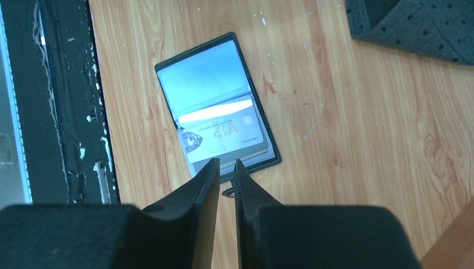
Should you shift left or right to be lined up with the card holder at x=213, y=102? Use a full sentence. Measured against the claw, the card holder at x=213, y=102 lies left.
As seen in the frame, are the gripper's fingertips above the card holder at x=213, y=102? No.
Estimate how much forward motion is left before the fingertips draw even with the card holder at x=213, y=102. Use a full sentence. Counting only the direction the gripper points, the card holder at x=213, y=102 is ahead of the jaw tips by 12.1 centimeters.
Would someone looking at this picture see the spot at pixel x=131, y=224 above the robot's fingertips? No.
